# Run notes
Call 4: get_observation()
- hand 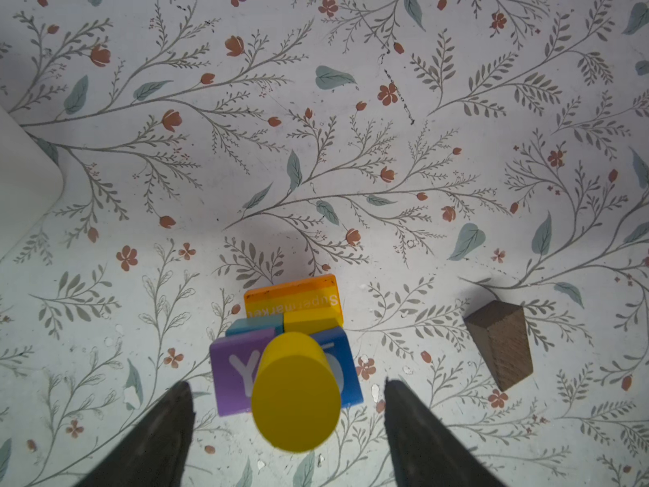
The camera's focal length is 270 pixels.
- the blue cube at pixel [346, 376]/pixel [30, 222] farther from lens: pixel [30, 222]
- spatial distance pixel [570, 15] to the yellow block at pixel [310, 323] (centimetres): 31.5
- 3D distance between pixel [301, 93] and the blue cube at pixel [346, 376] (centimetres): 19.2
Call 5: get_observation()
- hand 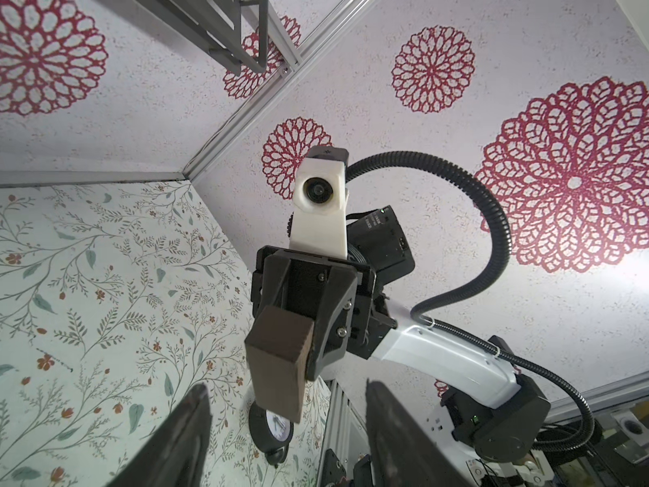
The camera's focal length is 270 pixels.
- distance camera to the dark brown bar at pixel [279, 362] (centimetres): 13.6
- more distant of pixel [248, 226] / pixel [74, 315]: pixel [248, 226]
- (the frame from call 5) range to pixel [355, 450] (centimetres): 75.4
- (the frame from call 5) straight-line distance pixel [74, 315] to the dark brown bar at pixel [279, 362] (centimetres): 37.4
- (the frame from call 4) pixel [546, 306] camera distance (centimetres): 23.7
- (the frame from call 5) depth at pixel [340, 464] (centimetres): 63.9
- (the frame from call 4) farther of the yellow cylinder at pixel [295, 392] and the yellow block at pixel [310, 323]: yellow block
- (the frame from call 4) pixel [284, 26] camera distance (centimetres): 21.4
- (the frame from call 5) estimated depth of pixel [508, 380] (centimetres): 36.7
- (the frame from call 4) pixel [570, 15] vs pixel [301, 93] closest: pixel [301, 93]
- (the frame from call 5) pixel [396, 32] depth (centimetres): 65.6
